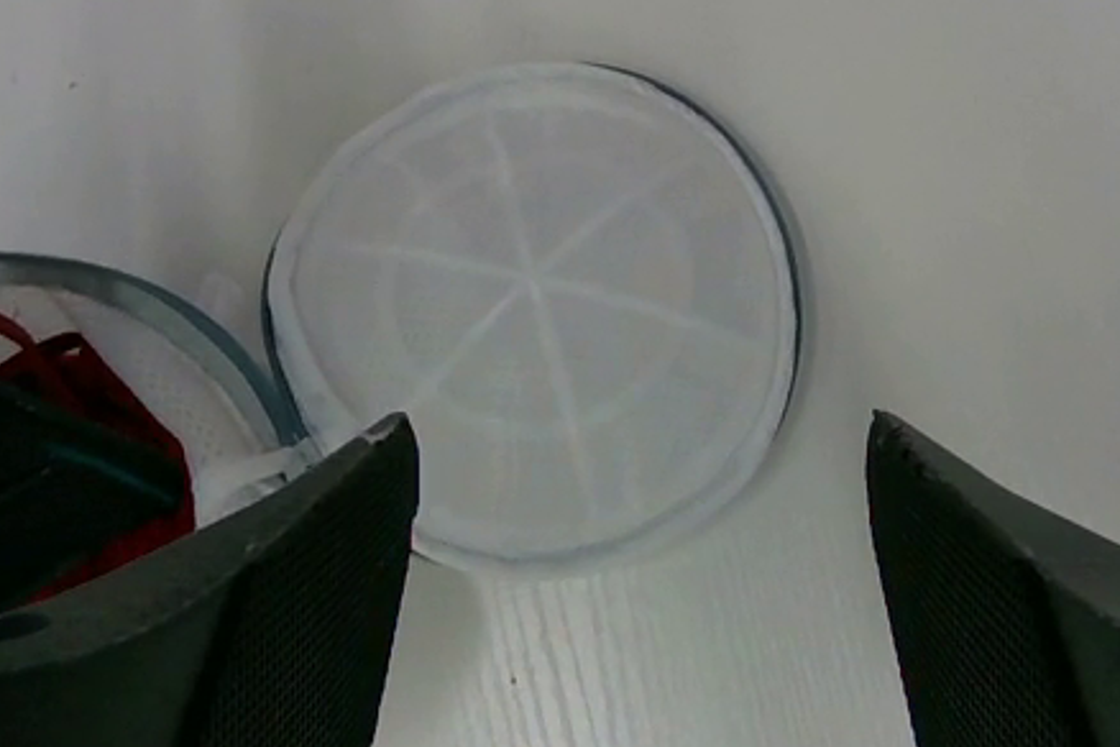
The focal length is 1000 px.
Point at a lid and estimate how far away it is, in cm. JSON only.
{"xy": [538, 262], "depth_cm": 32.2}
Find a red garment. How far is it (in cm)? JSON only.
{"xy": [60, 369], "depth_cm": 26.7}
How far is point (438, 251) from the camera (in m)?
0.326
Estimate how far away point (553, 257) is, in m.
0.322
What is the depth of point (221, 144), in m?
0.366
